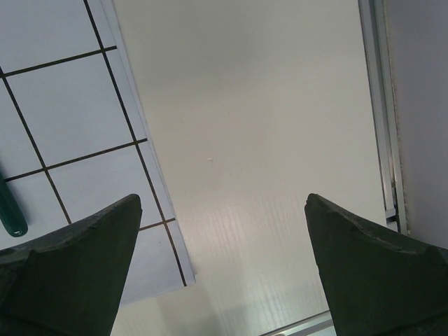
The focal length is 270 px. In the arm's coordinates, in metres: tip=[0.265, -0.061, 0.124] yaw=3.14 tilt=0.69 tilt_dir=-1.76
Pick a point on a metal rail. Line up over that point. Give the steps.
Metal rail: pixel (383, 126)
Where the gripper would land: (204, 158)
Error right in the image ≈ 0.197 m
Error up in the image ≈ 0.029 m
Image right, in the arm's axes = (cos(yaw), sin(yaw)) = (cos(3.14), sin(3.14)) = (-1.000, 0.002)
Image up, in the arm's axes = (-sin(yaw), cos(yaw)) = (-0.002, -1.000)
Move = error right × image right + error up × image up = 0.197 × (-1.000, 0.002) + 0.029 × (-0.002, -1.000) = (-0.197, -0.029) m
Target = tip + move = (0.265, -0.061) + (-0.197, -0.029) = (0.068, -0.090) m
Distance to move = √((-0.197)² + (-0.029)²) = 0.199 m
Lined up to begin with (within 0.02 m)? 0.199 ≥ 0.02, so no
